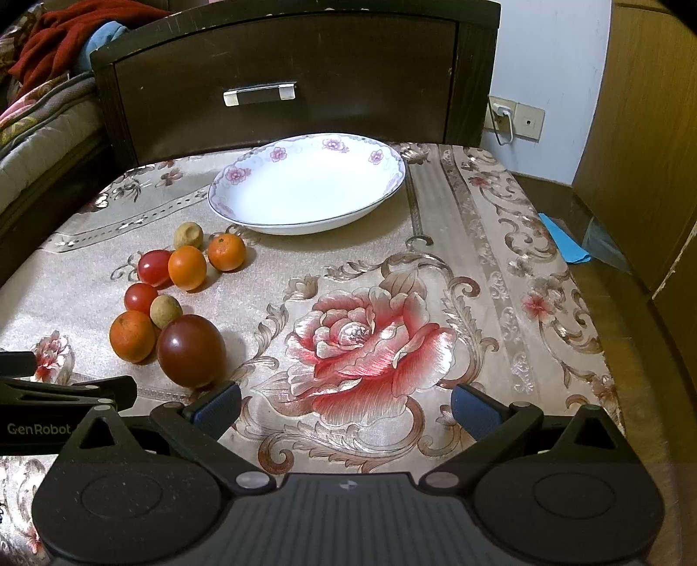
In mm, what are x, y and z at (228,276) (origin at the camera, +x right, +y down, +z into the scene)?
(-95, -24, 240)

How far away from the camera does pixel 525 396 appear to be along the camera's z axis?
0.16 meters

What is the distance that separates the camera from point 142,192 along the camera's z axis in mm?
344

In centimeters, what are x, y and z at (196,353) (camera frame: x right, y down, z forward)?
(-8.3, 2.5, 16.0)

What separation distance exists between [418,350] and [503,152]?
0.77 m

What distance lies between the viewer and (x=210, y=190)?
10.54 inches

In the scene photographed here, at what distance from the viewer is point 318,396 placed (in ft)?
0.57

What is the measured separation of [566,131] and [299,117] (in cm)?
74.0

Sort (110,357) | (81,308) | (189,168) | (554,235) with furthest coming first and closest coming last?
(554,235), (189,168), (81,308), (110,357)

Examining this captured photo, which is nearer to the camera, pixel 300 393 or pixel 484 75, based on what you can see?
pixel 300 393

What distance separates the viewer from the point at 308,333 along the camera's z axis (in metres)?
0.20

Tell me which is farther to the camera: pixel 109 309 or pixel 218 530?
pixel 109 309

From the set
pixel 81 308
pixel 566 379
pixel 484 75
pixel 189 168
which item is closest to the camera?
pixel 566 379

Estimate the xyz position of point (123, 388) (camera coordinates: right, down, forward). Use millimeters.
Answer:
(-121, 43, 137)

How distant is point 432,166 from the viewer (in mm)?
340

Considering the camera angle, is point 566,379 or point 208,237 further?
point 208,237

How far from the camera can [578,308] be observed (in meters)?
0.20

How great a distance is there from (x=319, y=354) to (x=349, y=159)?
0.761ft

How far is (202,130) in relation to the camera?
0.36m

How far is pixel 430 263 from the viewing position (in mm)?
235

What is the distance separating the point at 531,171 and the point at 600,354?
0.77 meters

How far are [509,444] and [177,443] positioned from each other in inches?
3.12

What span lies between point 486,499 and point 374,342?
149mm
